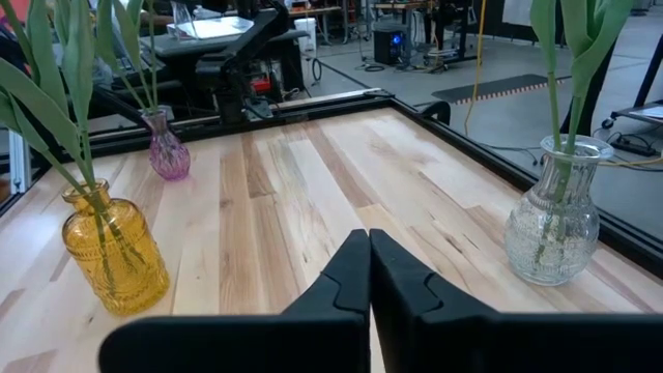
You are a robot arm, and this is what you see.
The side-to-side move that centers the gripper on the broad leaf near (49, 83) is 20 cm to the left.
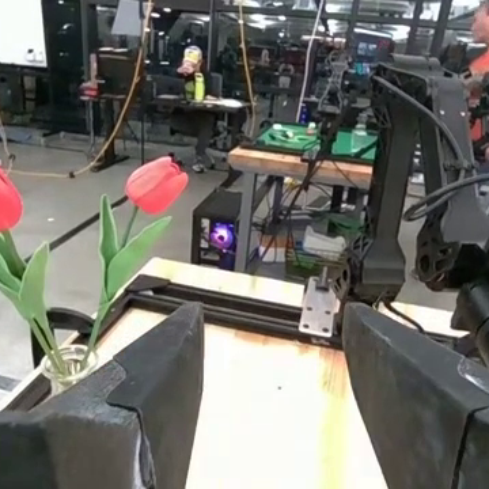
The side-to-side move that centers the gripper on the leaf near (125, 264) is 10 cm to the left.
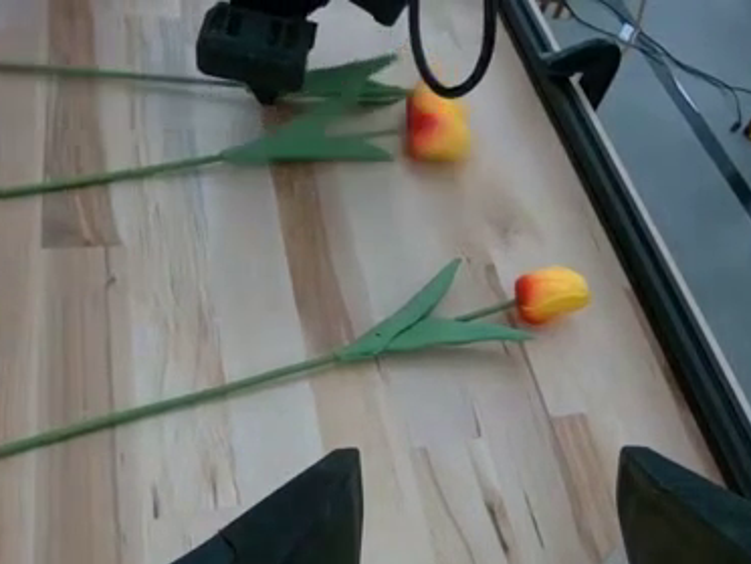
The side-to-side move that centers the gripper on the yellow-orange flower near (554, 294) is 6 cm to the right.
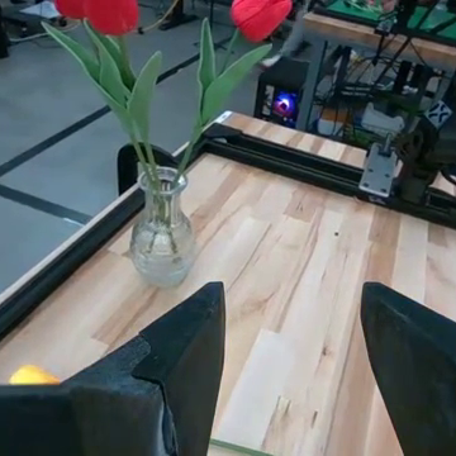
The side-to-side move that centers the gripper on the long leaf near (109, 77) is 13 cm to the left.
